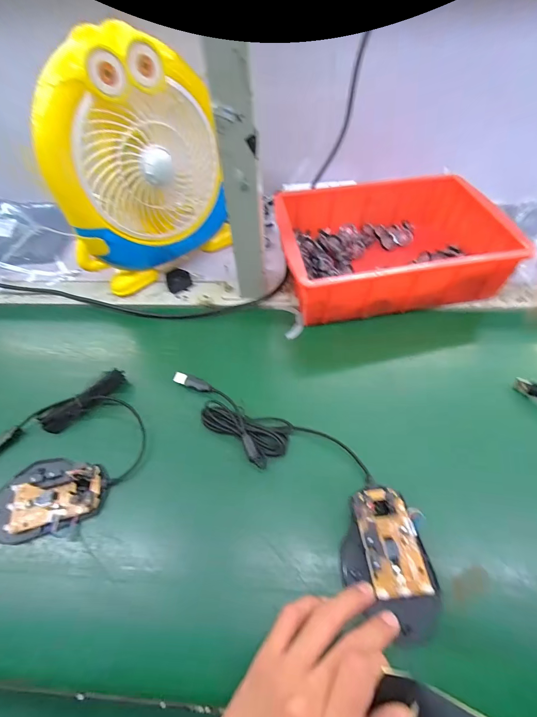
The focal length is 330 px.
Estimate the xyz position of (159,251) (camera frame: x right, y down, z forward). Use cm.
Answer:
(-16.3, -16.1, 48.7)

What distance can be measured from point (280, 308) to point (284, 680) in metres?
0.37

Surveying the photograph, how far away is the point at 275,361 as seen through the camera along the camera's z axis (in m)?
0.51

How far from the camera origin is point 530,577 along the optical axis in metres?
0.27

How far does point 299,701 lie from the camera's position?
18.8 centimetres

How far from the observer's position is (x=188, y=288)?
1.610ft

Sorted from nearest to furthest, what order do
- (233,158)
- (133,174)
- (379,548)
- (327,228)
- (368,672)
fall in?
(368,672), (379,548), (233,158), (133,174), (327,228)

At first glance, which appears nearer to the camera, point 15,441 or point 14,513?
point 14,513

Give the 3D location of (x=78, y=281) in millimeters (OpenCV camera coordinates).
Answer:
(-308, -125, 528)

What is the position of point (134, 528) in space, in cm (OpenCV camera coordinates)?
(-12.5, 15.9, 30.4)

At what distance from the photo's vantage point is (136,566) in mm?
287

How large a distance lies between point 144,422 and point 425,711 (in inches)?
12.62

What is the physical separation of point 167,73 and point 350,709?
0.59 meters

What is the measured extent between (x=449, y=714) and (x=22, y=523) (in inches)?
14.40

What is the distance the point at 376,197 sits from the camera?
1.683ft

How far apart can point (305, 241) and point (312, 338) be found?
0.14 metres

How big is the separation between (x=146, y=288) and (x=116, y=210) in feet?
0.39

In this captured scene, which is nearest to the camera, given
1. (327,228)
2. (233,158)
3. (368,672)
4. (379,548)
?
(368,672)

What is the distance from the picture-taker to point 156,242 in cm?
47.0

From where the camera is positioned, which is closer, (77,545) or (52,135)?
(77,545)

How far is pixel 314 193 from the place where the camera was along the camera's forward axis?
0.49 m

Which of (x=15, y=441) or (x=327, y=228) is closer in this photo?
(x=15, y=441)

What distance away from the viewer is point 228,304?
46.7cm
